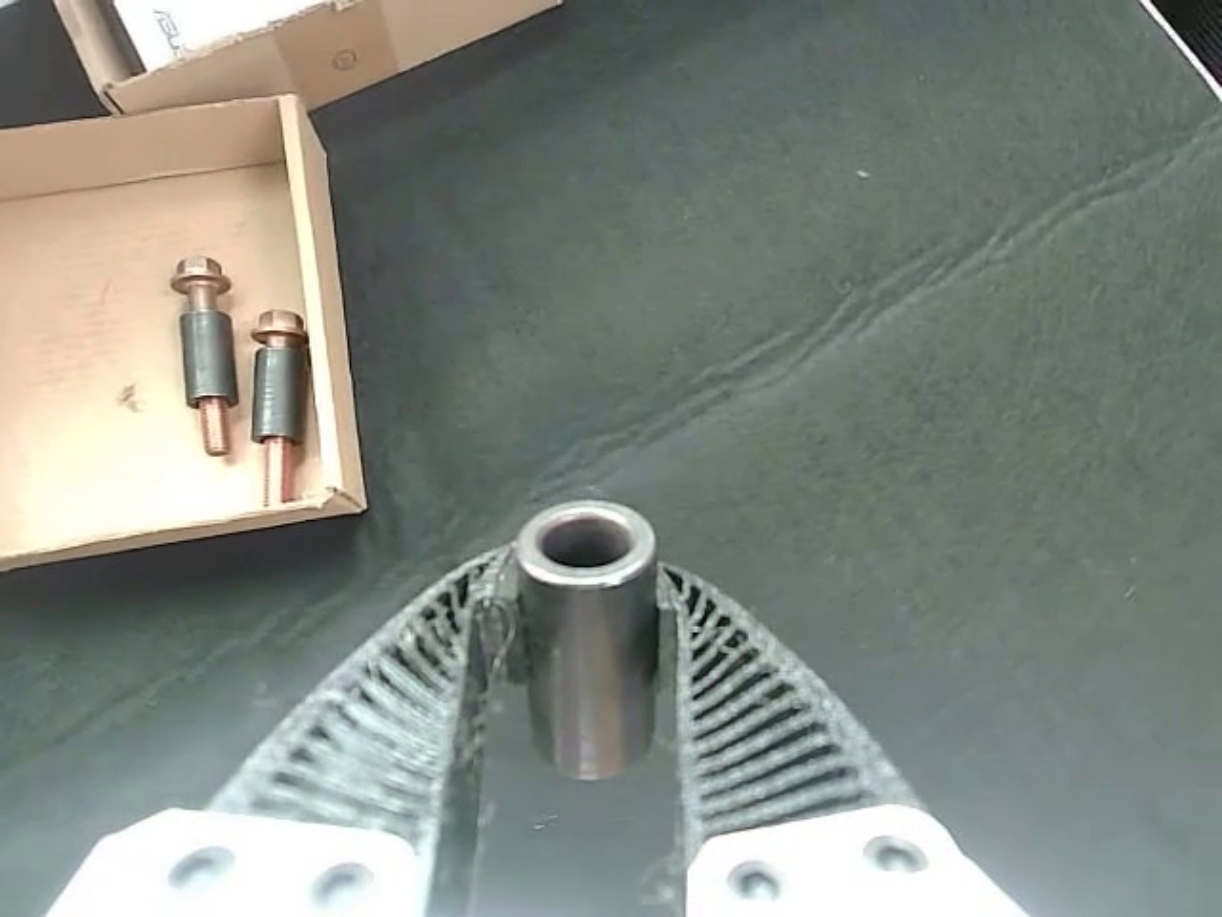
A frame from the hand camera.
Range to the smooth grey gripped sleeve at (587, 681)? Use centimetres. 12.0 centimetres.
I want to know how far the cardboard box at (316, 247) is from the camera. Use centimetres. 30.9 centimetres.
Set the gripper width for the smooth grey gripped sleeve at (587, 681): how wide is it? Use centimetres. 2.0 centimetres.
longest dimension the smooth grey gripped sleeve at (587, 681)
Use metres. 0.042 metres.
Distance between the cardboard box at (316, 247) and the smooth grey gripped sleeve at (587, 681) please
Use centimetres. 23.7 centimetres.
